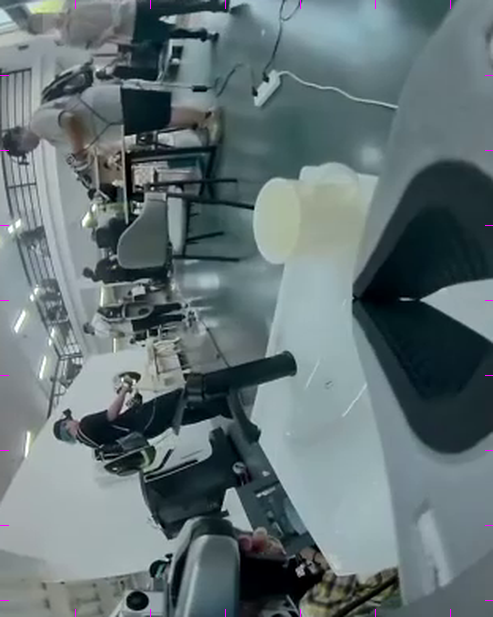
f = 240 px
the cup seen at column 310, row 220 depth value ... 0.20 metres
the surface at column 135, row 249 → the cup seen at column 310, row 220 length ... 1.19 metres
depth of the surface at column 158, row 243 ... 1.24 metres
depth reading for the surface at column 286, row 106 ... 0.93 metres
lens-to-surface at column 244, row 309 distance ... 1.76 metres
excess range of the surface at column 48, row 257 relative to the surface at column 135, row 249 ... 3.32 metres
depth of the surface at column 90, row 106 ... 1.10 metres
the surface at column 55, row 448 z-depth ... 2.95 metres
